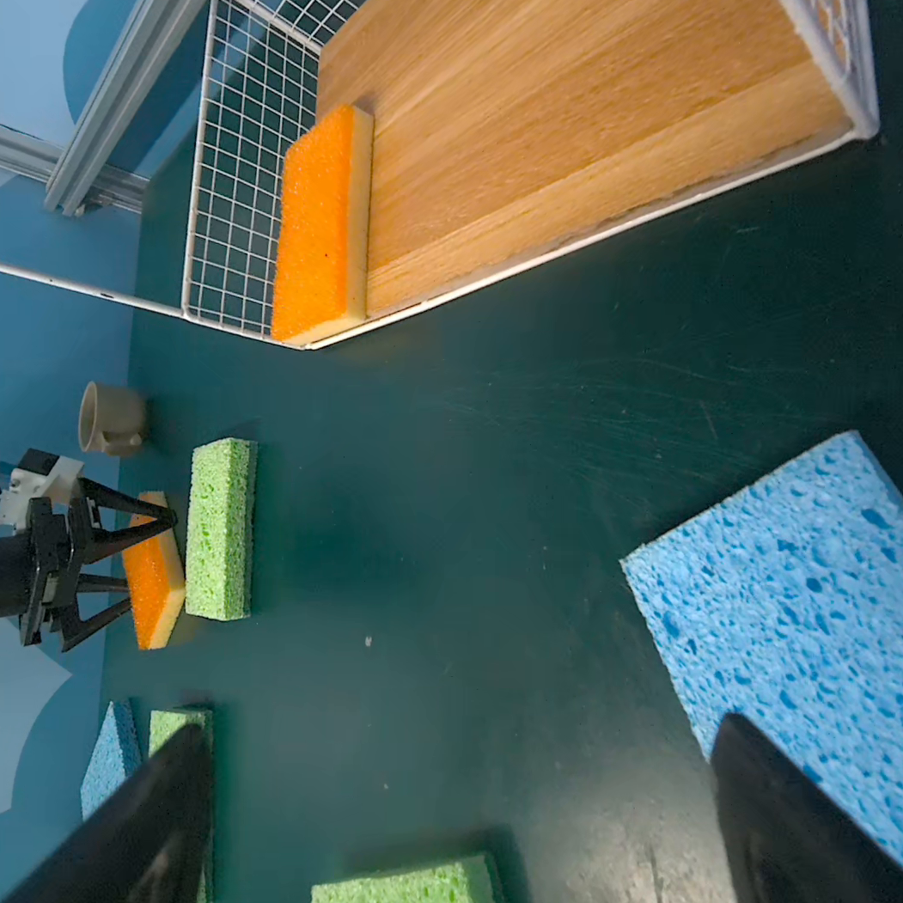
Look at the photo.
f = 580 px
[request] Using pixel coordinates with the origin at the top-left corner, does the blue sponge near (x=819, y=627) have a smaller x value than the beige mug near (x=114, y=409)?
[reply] no
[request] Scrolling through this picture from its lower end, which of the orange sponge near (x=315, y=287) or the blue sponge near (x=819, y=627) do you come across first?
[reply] the blue sponge
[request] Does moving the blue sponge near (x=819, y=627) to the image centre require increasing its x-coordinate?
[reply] no
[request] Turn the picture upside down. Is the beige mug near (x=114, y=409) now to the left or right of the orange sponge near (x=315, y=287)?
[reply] right
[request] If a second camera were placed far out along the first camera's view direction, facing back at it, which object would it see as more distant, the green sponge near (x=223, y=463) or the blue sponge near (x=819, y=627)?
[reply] the blue sponge
